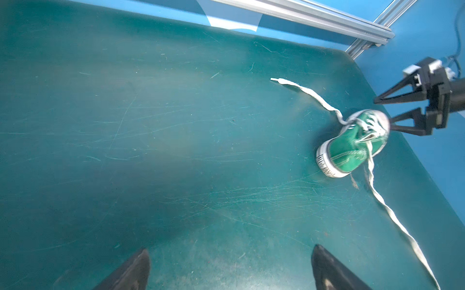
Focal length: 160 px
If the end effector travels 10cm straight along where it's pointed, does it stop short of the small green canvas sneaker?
yep
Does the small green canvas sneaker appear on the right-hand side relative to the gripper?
yep
